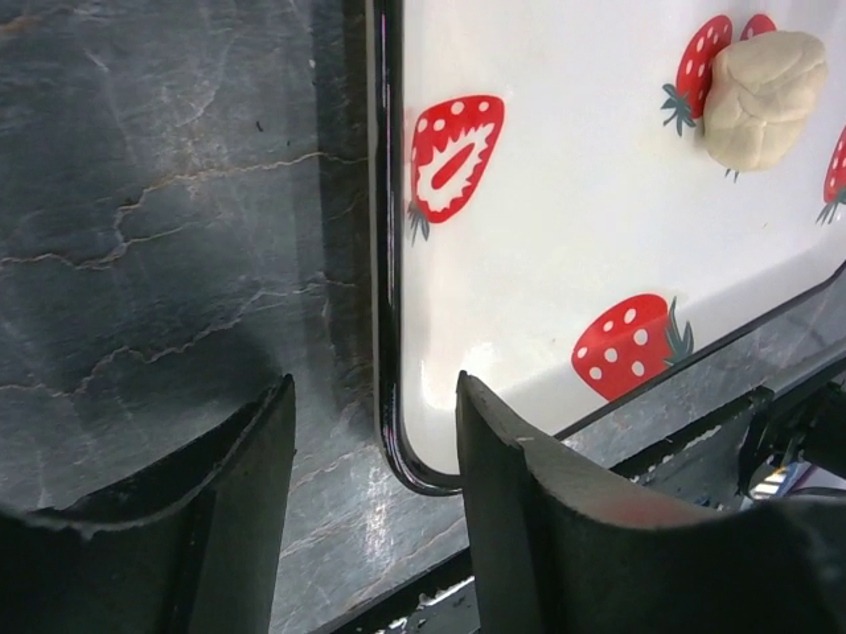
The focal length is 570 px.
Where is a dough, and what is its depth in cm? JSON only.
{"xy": [771, 69], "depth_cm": 19.5}
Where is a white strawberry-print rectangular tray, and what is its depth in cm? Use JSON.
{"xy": [584, 251], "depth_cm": 20.3}
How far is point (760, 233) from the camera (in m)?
0.285
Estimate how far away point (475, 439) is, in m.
0.118
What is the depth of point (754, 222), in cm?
27.5
